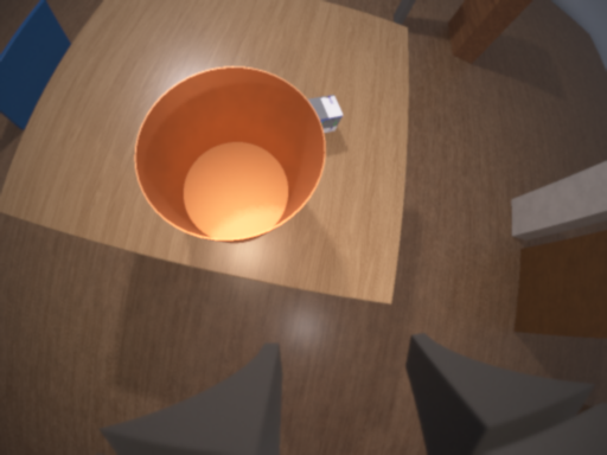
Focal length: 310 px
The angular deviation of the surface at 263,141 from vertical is 8°.
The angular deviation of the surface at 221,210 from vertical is 90°.
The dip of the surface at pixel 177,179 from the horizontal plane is 83°.
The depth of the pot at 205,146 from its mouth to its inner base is 7.8 inches.
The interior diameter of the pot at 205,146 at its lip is 9.7 inches.
